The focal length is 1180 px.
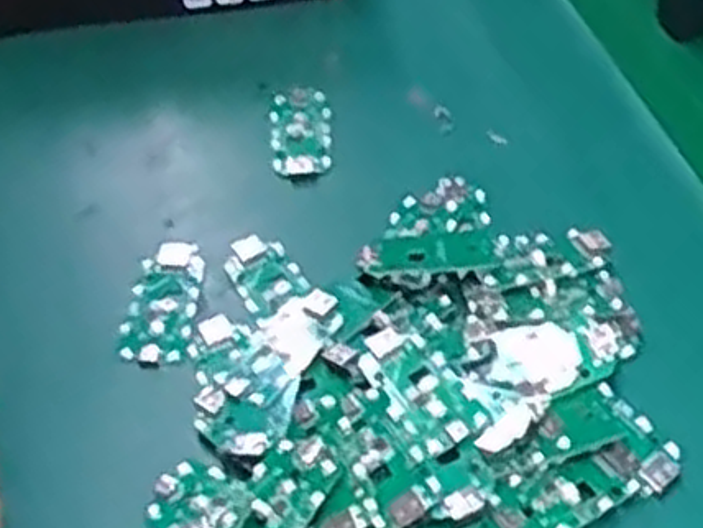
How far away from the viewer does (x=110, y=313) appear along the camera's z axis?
0.54m

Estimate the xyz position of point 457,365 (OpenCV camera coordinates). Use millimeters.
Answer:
(44, 42, 493)

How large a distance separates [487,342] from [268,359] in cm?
9.4

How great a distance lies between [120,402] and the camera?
515 mm

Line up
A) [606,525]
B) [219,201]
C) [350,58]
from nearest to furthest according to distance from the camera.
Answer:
[606,525]
[219,201]
[350,58]

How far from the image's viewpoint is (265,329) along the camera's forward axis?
526mm

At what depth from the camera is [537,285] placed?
524mm

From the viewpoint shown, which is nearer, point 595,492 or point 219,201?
point 595,492

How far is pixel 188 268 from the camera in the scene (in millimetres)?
559

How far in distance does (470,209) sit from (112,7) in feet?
0.87

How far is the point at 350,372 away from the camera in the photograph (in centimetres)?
50.0

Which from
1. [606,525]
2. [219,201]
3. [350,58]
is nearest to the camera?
[606,525]

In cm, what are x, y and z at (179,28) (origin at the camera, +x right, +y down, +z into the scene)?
(-10.2, -14.0, 70.0)

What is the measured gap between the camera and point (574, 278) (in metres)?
0.53

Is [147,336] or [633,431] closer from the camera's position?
[633,431]

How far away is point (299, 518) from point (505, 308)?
0.431ft

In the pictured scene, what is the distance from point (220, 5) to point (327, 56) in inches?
3.31

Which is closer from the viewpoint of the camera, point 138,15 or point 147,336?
point 147,336

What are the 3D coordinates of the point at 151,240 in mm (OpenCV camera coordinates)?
(-96, -11, 572)

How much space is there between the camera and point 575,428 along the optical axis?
47.9 centimetres

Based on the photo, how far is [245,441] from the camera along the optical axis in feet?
1.58

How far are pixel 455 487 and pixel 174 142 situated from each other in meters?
0.26

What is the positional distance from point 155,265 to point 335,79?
15.9 centimetres
